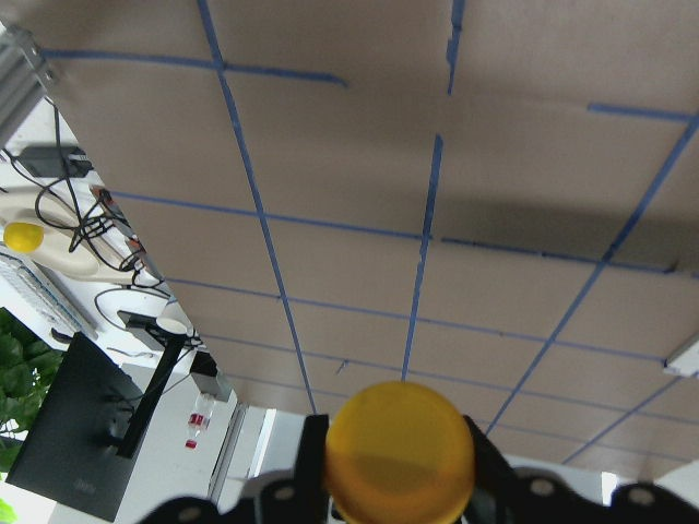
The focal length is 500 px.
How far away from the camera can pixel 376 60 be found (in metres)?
0.491

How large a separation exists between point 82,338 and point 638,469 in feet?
4.823

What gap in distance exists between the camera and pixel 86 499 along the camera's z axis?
1147 millimetres

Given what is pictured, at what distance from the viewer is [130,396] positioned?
131.9 cm

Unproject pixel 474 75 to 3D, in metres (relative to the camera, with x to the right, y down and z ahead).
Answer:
(0.114, -0.176, 0.485)

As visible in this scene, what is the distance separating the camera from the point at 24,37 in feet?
1.753

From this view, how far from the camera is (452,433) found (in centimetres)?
13.1

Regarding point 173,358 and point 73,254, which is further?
point 173,358

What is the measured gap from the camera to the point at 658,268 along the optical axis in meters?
0.668

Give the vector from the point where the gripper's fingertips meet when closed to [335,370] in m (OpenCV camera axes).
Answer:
(-0.058, 0.204, 1.030)

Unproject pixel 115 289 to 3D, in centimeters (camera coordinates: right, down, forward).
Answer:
(-57.1, 7.4, 119.7)

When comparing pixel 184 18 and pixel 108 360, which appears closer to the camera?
pixel 184 18

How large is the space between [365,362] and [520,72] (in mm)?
772

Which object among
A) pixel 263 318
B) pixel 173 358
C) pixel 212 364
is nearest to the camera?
pixel 263 318

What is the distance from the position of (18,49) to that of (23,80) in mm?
31

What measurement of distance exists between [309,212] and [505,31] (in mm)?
355

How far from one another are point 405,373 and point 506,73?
2.558ft

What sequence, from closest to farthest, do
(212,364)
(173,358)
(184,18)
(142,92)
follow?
(184,18) → (142,92) → (173,358) → (212,364)

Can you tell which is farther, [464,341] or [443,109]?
[464,341]

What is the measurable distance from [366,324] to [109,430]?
733 mm

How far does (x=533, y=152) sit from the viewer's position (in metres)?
0.548

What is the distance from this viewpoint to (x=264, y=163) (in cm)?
64.2

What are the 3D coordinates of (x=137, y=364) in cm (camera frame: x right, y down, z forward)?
(-70.7, 34.2, 163.2)

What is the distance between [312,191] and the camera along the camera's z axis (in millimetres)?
670

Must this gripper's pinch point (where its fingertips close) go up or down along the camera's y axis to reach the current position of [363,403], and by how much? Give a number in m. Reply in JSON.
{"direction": "up", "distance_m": 0.021}

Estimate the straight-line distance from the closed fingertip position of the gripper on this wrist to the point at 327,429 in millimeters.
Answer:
26

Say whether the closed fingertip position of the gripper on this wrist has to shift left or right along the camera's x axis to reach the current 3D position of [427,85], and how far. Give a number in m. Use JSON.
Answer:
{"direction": "right", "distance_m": 0.061}
